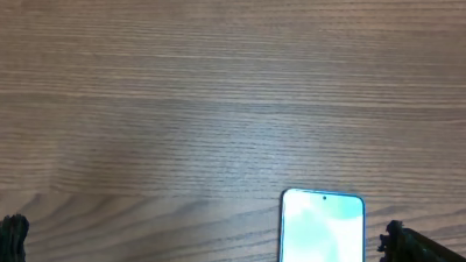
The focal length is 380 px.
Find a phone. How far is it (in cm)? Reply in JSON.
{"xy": [322, 224], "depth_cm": 33.6}
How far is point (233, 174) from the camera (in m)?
0.35
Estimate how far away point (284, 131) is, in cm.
36.1
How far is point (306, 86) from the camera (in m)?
0.37
